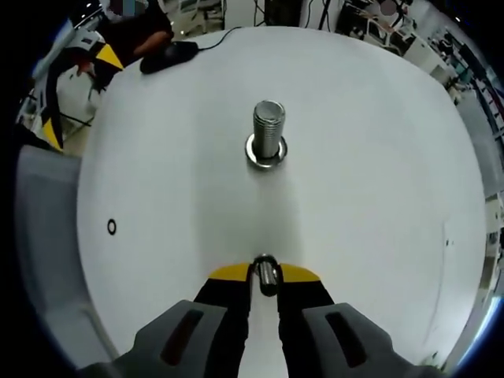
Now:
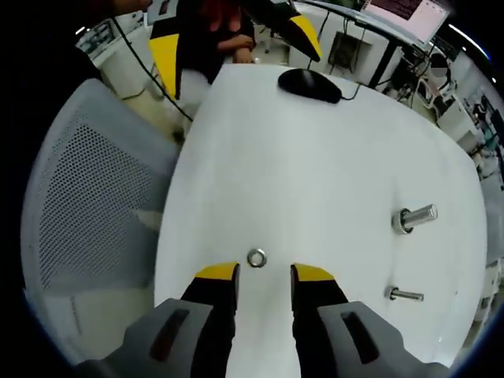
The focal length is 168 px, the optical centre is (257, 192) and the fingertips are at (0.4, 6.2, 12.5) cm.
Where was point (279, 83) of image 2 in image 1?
[141, 70]
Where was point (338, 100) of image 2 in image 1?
[195, 54]
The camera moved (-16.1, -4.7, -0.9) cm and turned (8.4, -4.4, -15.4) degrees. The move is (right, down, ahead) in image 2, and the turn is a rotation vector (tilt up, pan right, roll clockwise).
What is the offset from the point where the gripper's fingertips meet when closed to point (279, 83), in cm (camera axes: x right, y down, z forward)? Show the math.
Same point in image 1: (141, 70)
Lens distortion: too large to triangulate
Depth by eye ≈ 23.1 cm
Right of the camera ≈ 3.5 cm
Down from the camera ≈ -17.8 cm
Offset = (right, down, depth) − fingertips = (3.5, -17.8, 23.1) − (0.4, 6.2, 12.5) = (3.1, -24.0, 10.6) cm
If I closed now, would that point be between the fingertips? no
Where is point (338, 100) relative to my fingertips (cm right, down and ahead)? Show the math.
Same point in image 1: (195, 54)
Lens distortion: too large to triangulate
Depth by eye ≈ 22.3 cm
Right of the camera ≈ 13.2 cm
Down from the camera ≈ -15.2 cm
Offset = (right, down, depth) − fingertips = (13.2, -15.2, 22.3) − (0.4, 6.2, 12.5) = (12.8, -21.4, 9.8) cm
If I closed now, would that point be between the fingertips? no
